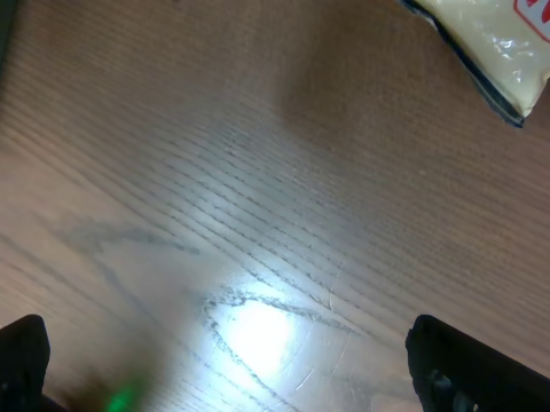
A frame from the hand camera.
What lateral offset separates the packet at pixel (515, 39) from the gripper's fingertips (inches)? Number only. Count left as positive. -4.1
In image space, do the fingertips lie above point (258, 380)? yes
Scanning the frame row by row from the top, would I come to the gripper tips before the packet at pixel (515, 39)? no
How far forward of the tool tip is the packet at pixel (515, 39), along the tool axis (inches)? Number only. 2.9
